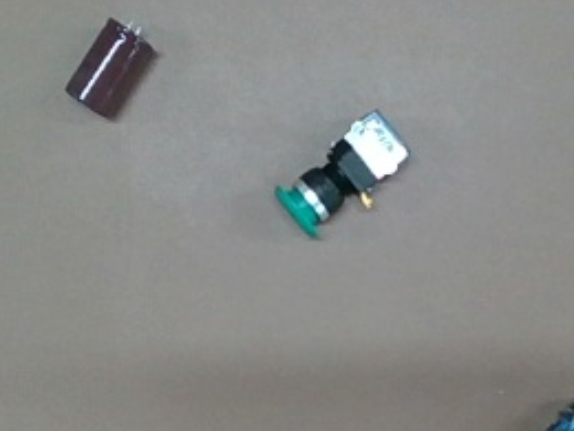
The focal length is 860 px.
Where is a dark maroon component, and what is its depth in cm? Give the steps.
Location: (118, 60)
Opposite edges: (88, 105), (136, 28)
Span in pixels = sqrt((136 - 88)**2 + (105 - 28)**2) = 91 px
Actual span ~ 5.3 cm
Depth = focal length * actual span / span in pixels = 860 * 5.3 / 91 = 50.1 cm
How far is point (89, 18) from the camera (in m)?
0.52
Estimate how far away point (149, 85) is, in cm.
52.2
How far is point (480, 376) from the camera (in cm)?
54.0
